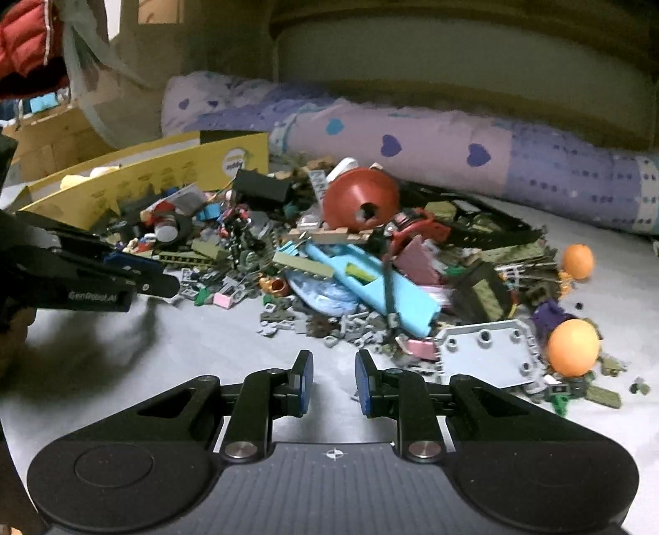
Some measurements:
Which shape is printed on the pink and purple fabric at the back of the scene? Hearts
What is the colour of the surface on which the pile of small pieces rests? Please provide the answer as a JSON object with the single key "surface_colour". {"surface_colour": "white"}
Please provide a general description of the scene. A large, jumbled pile of small toy pieces in many colours lies on a pale surface, with two orange balls at its right side and a yellow box behind it to the left. A pink and purple patterned fabric stretches across the background. A black gripper with two jaws occupies the foreground, and another black device extends in from the left.
Is the grey studded plate located at 489,354 more in the foreground than the yellow cardboard box located at 161,176? Yes or no? yes
how far is the yellow cardboard box located at 161,176 from the point located at 370,281 in real life
No need to be exact. Reply in plain English. Just about 0.41 metres.
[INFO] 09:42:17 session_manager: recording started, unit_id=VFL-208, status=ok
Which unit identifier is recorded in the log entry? VFL-208
